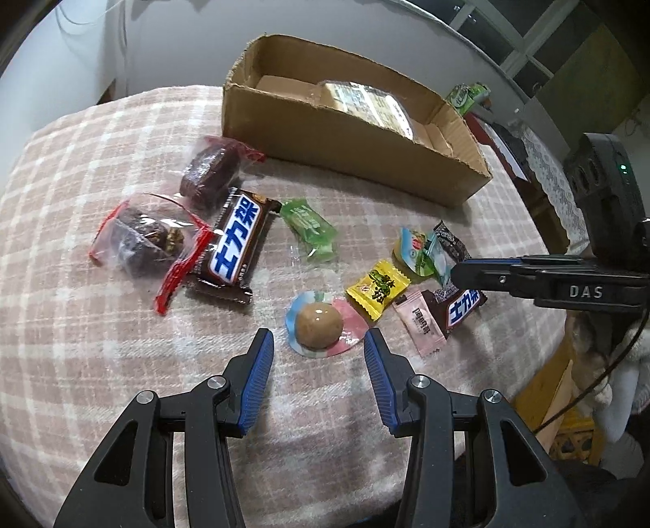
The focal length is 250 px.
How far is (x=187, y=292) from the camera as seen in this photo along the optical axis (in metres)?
0.13

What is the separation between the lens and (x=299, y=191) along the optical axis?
0.611 ft

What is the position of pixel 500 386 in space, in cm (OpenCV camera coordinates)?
(17.8, 11.6, 18.0)

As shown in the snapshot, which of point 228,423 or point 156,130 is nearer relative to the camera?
point 228,423

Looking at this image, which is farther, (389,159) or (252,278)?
(389,159)

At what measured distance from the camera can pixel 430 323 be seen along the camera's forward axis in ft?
0.54

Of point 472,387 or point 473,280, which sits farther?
point 472,387

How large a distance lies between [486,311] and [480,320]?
17 mm

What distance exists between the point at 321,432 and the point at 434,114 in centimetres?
38.8

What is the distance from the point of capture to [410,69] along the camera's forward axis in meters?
0.58

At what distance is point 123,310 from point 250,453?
109 millimetres

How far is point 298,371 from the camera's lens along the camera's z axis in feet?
0.44

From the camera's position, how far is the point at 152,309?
119 millimetres

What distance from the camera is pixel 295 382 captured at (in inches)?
5.18

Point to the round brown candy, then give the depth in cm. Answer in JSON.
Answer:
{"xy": [317, 327], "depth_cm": 13.5}

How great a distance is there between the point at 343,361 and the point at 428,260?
102 mm

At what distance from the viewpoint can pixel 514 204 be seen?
33.8cm

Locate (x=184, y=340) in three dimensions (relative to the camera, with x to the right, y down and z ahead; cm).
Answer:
(-7.5, 3.9, 12.0)
